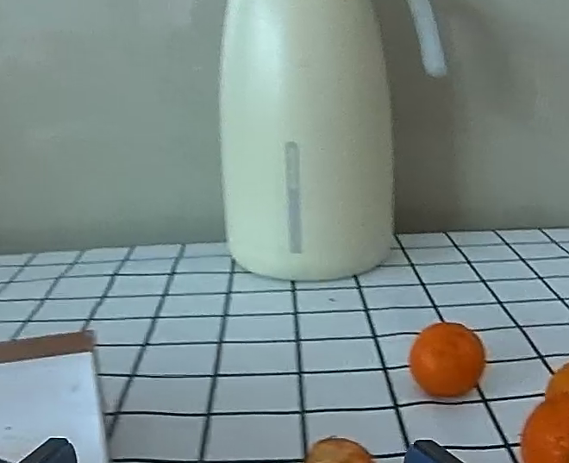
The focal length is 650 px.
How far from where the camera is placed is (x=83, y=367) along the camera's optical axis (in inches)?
11.39

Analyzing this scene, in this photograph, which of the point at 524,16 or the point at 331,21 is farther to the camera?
the point at 524,16

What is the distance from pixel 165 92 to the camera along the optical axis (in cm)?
57.4

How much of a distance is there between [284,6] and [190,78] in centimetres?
16.5

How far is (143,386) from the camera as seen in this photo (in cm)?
34.0

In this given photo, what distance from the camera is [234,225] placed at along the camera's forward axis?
491 mm

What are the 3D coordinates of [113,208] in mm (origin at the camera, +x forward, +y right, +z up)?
(599, -162, 24)

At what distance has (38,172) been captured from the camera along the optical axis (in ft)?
1.937

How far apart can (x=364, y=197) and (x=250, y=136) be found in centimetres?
9.4

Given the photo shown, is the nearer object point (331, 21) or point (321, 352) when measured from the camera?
point (321, 352)

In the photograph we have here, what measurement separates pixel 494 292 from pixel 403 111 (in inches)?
8.17

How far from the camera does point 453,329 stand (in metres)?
0.316

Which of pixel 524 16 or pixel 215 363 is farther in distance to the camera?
pixel 524 16

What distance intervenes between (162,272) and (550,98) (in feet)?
1.296

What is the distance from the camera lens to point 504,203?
60.1 cm

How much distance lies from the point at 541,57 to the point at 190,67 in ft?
1.081

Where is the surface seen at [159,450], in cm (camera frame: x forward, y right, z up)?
(28.3, -5.8, -10.1)

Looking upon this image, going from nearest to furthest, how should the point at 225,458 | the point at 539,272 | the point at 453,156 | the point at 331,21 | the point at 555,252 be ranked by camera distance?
the point at 225,458
the point at 331,21
the point at 539,272
the point at 555,252
the point at 453,156

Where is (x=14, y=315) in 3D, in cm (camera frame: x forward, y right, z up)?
(43.7, -19.6, -5.8)

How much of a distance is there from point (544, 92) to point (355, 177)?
24.7 cm

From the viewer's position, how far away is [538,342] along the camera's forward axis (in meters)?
0.368

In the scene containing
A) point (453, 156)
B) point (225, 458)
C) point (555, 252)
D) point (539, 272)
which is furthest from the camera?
point (453, 156)

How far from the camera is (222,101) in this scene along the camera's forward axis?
0.473 metres
